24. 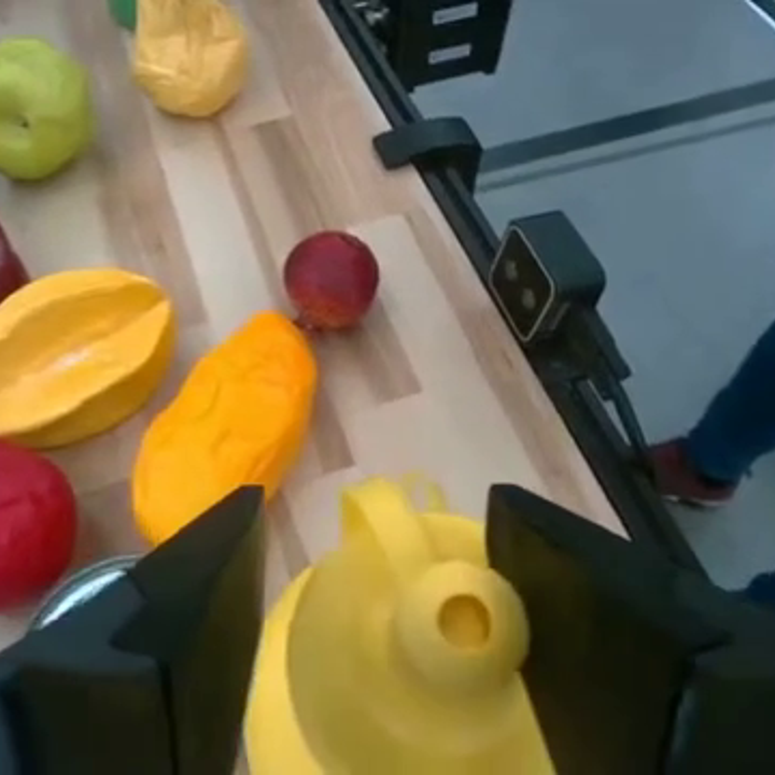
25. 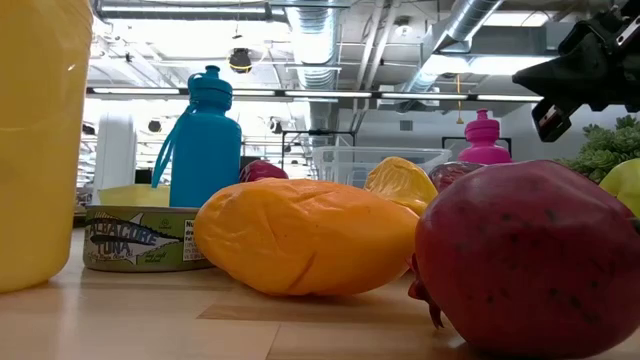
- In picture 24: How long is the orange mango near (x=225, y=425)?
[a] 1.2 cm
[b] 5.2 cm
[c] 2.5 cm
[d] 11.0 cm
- [d] 11.0 cm
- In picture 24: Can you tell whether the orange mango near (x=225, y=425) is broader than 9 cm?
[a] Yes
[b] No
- [b] No
